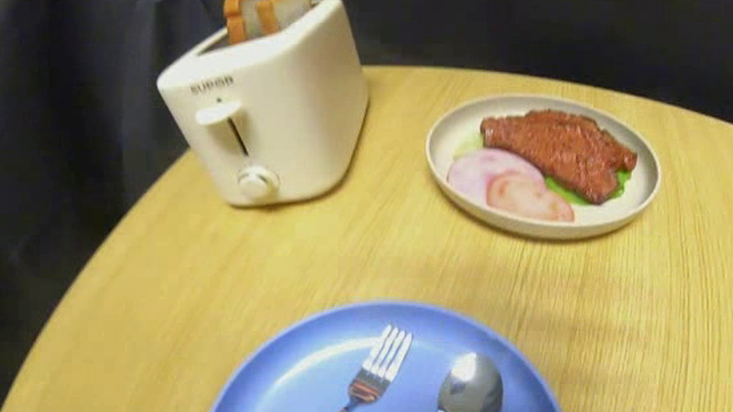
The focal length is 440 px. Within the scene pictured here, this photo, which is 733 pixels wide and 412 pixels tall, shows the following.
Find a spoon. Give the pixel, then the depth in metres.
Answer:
[470,394], 0.197 metres

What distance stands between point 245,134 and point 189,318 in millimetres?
166

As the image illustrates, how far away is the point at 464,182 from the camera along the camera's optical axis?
0.341 m

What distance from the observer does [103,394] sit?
271mm

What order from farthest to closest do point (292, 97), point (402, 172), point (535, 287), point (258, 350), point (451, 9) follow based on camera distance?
1. point (451, 9)
2. point (402, 172)
3. point (292, 97)
4. point (535, 287)
5. point (258, 350)

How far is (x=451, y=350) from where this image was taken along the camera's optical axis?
0.755 ft

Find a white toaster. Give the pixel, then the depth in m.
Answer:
(269, 104), 0.306 m

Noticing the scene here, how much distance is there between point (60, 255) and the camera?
2.311 feet

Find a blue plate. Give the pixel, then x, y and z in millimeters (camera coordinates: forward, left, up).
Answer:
(335,390), at (228, 20, -119)

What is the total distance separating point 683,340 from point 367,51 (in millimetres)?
747

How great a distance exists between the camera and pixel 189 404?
0.248 metres

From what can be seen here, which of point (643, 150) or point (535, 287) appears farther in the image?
point (643, 150)

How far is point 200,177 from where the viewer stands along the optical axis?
473 millimetres

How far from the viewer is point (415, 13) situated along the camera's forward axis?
0.672 metres

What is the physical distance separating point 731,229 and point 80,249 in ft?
3.313

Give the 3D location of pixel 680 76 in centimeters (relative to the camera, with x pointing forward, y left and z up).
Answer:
(49.8, -43.3, 26.3)

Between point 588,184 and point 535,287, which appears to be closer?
point 535,287

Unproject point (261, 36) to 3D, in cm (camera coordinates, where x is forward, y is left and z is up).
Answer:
(34.2, 9.0, 17.3)

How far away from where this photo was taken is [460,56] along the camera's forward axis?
69.8 cm

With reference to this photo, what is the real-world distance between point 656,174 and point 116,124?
0.882 meters
